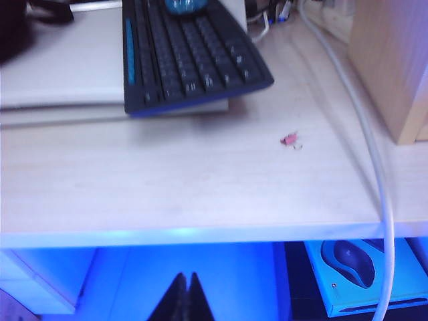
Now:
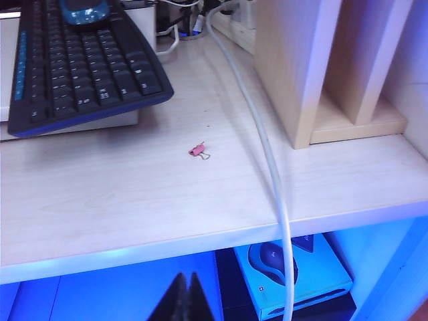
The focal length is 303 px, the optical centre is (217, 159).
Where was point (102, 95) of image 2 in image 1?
[207, 81]
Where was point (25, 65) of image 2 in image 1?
[134, 51]
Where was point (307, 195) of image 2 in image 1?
[413, 195]
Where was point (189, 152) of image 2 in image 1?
[281, 141]
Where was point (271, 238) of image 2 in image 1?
[371, 236]
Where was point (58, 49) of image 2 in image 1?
[161, 36]
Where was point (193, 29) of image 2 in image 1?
[279, 15]
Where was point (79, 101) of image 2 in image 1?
[187, 87]
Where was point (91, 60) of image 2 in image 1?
[193, 48]
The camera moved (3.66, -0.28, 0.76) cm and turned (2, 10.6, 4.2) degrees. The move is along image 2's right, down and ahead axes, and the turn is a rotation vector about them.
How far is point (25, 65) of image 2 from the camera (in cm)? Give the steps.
In image 1: (134, 51)
Lens distortion: small
With the camera's turn undone = (134, 51) rotated by (-2, -10.6, -4.2) degrees = (63, 64)
Parallax in x = 63 - 25 = 38 px
Pixels from centre = 63 - 217 = -154 px
Depth = (focal length * move right - pixels from centre * move ahead) / parallax = (303 * 3.66 - (-154) * 0.76) / 38 = (1108.98 - (-117.04)) / 38 = 1226.02 / 38 = 32.3 cm
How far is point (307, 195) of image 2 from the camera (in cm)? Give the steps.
In image 1: (413, 195)
Lens distortion: small
With the camera's turn undone = (413, 195) rotated by (-2, -10.6, -4.2) degrees = (344, 191)
Parallax in x = 344 - 307 = 37 px
Pixels from centre = 344 - 217 = 127 px
Depth = (focal length * move right - pixels from centre * move ahead) / parallax = (303 * 3.66 - 127 * 0.76) / 37 = (1108.98 - 96.52) / 37 = 1012.46 / 37 = 27.4 cm
